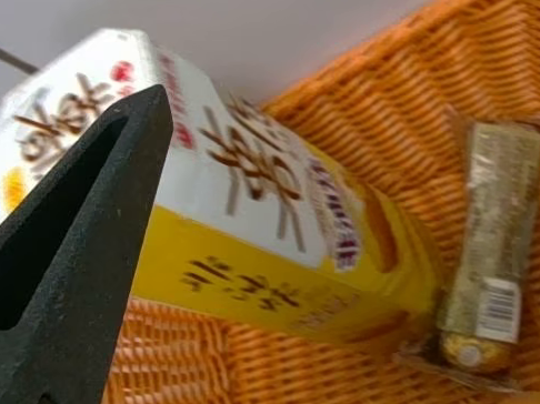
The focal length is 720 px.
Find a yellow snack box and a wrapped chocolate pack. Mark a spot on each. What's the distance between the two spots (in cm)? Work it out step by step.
Yellow snack box: at (258, 228), depth ~ 21.2 cm
Wrapped chocolate pack: at (489, 250), depth ~ 31.3 cm
Gap in the image plane ~ 8.6 cm
Depth gap = 31.3 - 21.2 = 10.1 cm
Total distance = sqrt(gap in the image plane**2 + depth gap**2) = sqrt(8.6**2 + 10.1**2) = 13.3 cm
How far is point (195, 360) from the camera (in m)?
0.39
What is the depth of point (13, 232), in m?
0.08
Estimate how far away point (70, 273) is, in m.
0.08
